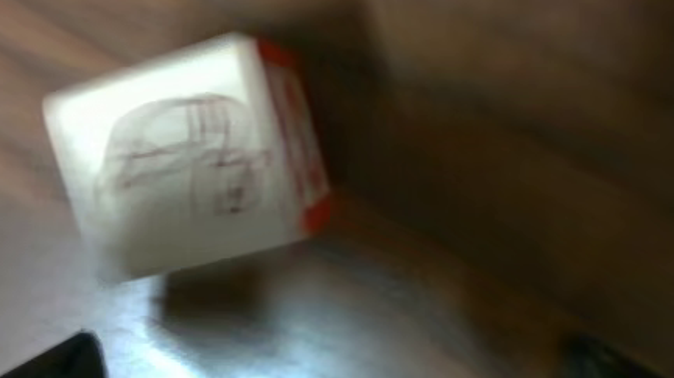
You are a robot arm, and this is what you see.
Point (19, 273): less than 8 cm from camera? Write 1 for yes and 0 for no.
0
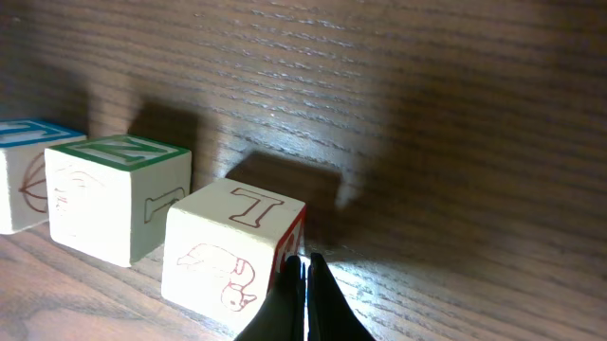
Point (416, 204): less than 7 cm from camera? Write 1 for yes and 0 for no.
0
